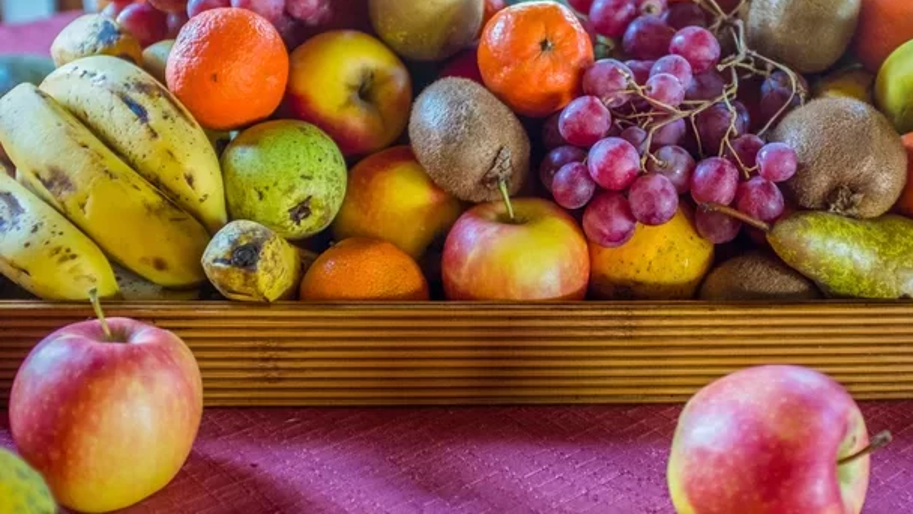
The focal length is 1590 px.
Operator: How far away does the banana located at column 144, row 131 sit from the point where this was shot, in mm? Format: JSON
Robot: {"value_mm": 746}
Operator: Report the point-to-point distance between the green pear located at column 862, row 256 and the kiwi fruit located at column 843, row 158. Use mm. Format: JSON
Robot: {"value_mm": 47}
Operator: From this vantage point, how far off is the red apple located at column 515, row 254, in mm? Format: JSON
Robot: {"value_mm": 735}
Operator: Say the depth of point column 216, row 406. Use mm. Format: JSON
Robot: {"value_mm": 733}
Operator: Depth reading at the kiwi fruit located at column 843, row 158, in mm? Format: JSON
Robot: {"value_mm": 750}
